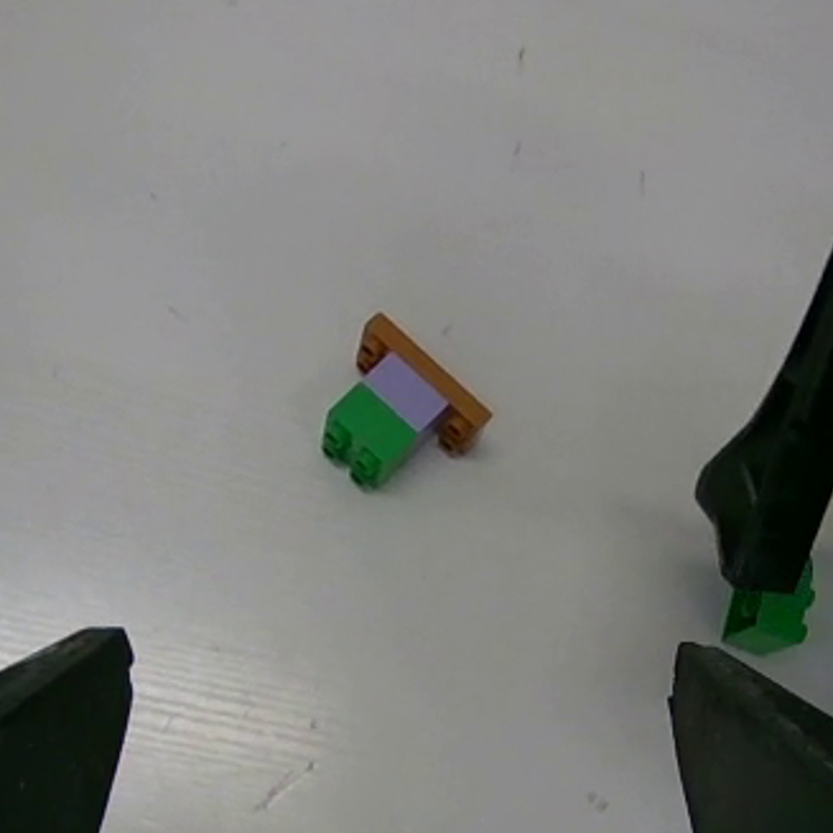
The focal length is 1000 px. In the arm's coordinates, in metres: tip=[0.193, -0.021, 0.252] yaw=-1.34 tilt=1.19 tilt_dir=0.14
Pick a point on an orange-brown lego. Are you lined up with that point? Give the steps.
Orange-brown lego: at (380, 337)
Where the gripper would land if lowered straight down: (287, 780)
Error right in the picture ≈ 0.026 m
Error up in the picture ≈ 0.173 m
Picture right, in the arm's axes = (cos(yaw), sin(yaw)) = (cos(-1.34), sin(-1.34)) = (0.229, -0.973)
Picture up, in the arm's axes = (-sin(yaw), cos(yaw)) = (0.973, 0.229)
Move = error right · picture right + error up · picture up = 0.026 · (0.229, -0.973) + 0.173 · (0.973, 0.229) = (0.174, 0.014) m
Goal = tip + move = (0.193, -0.021) + (0.174, 0.014) = (0.367, -0.007) m
Distance to move = √(0.174² + 0.014²) = 0.175 m
Lined up (within 0.02 m)? 0.175 ≥ 0.02, so no
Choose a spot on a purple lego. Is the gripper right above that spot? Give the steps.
Purple lego: at (398, 385)
Where the gripper would land if lowered straight down: (287, 780)
Error right in the picture ≈ 0.034 m
Error up in the picture ≈ 0.152 m
Picture right, in the arm's axes = (cos(yaw), sin(yaw)) = (cos(-1.34), sin(-1.34)) = (0.229, -0.973)
Picture up, in the arm's axes = (-sin(yaw), cos(yaw)) = (0.973, 0.229)
Move = error right · picture right + error up · picture up = 0.034 · (0.229, -0.973) + 0.152 · (0.973, 0.229) = (0.156, 0.002) m
Goal = tip + move = (0.193, -0.021) + (0.156, 0.002) = (0.349, -0.019) m
Distance to move = √(0.156² + 0.002²) = 0.156 m
Lined up (within 0.02 m)? 0.156 ≥ 0.02, so no
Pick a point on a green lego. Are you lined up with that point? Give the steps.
Green lego: at (768, 617)
Where the gripper would land if lowered straight down: (287, 780)
Error right in the picture ≈ 0.187 m
Error up in the picture ≈ 0.066 m
Picture right, in the arm's axes = (cos(yaw), sin(yaw)) = (cos(-1.34), sin(-1.34)) = (0.229, -0.973)
Picture up, in the arm's axes = (-sin(yaw), cos(yaw)) = (0.973, 0.229)
Move = error right · picture right + error up · picture up = 0.187 · (0.229, -0.973) + 0.066 · (0.973, 0.229) = (0.107, -0.167) m
Goal = tip + move = (0.193, -0.021) + (0.107, -0.167) = (0.300, -0.188) m
Distance to move = √(0.107² + (-0.167)²) = 0.198 m
Lined up (within 0.02 m)? 0.198 ≥ 0.02, so no
